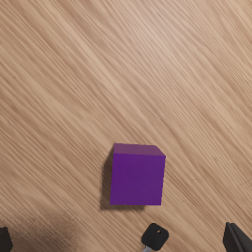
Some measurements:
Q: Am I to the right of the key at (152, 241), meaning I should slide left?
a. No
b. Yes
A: a.
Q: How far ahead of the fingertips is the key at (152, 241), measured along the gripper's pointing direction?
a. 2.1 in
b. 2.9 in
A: b.
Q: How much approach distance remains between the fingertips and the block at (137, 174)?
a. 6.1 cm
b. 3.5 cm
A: a.
